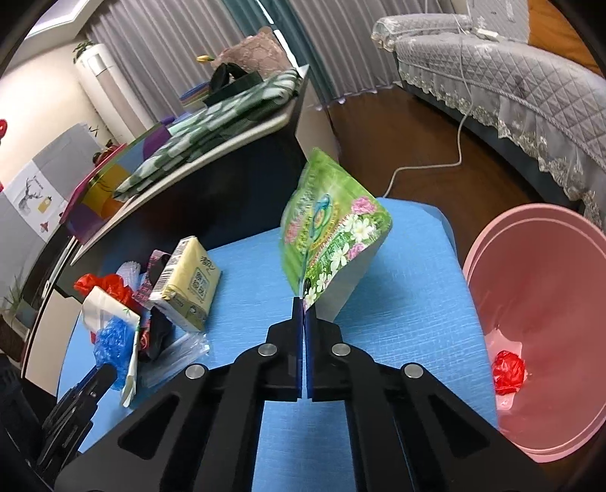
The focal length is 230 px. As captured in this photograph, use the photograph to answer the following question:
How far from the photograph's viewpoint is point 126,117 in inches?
49.97

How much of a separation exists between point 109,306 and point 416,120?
1.28 m

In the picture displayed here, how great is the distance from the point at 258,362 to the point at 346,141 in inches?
44.58

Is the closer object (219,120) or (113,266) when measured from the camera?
(219,120)

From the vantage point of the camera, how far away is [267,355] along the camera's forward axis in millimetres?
75

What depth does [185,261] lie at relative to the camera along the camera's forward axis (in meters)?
0.18

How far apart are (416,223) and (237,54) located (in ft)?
2.33

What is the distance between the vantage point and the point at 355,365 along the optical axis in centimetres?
6.9

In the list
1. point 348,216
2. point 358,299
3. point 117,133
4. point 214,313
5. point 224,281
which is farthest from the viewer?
point 117,133

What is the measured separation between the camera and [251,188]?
20.4 centimetres

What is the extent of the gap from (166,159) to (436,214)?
268mm

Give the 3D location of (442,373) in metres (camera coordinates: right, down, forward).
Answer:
(0.078, 0.069, 0.099)

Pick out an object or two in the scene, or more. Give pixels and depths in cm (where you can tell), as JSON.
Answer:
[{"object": "blue table", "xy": [398, 295], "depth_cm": 14.3}, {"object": "grey sofa", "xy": [511, 76]}, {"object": "pink bin", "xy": [542, 326]}, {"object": "cable", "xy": [458, 151]}, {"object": "green panda pouch", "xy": [330, 227], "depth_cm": 11.7}]

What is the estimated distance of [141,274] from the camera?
31.3cm

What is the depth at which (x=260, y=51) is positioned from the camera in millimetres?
496

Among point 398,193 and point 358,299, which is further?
point 398,193

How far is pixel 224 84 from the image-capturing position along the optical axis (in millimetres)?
461

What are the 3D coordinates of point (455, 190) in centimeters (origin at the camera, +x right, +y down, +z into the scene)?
(44.4, -17.0, 56.0)
